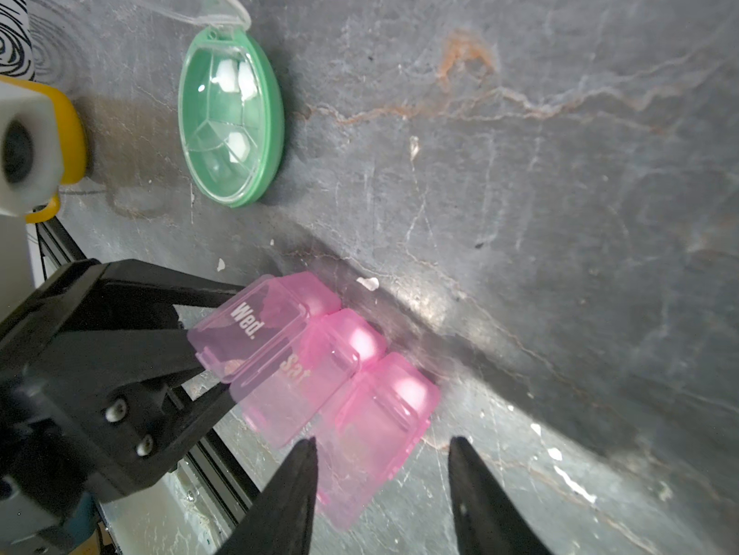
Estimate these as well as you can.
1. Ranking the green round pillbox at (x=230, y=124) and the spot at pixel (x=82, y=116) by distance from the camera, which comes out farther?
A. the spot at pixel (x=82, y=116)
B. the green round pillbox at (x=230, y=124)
A
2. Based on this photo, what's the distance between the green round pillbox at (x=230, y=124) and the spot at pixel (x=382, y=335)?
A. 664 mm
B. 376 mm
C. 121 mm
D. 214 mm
C
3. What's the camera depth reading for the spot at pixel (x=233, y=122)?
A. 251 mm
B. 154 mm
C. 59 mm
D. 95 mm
B
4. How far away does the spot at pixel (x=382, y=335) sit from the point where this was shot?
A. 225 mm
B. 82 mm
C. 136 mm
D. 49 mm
C
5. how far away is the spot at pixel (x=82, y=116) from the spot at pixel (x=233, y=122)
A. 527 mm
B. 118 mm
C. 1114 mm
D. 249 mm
D
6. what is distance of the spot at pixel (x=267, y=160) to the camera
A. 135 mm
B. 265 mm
A
